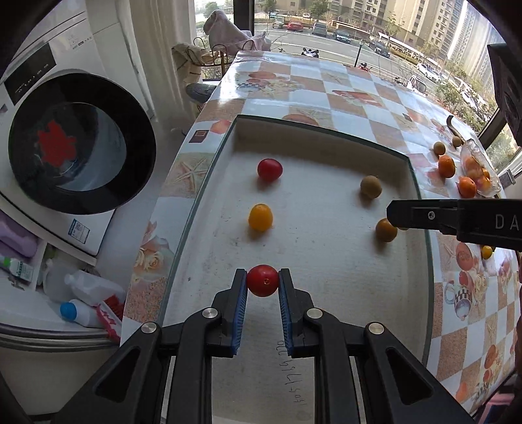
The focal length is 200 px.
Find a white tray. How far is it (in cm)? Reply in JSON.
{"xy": [321, 236], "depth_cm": 17.2}
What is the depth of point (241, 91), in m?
0.28
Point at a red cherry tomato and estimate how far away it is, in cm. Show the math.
Position in the image: (261, 279)
Edge pixels: (262, 264), (262, 296)
Apparent size = 296 − 264 = 32 px
Physical size ≈ 1.9 cm
Distance from the camera = focal length × physical size ÷ apparent size = 200 × 1.9 ÷ 32 = 11.9 cm
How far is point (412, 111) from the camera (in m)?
0.31
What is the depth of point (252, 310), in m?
0.14
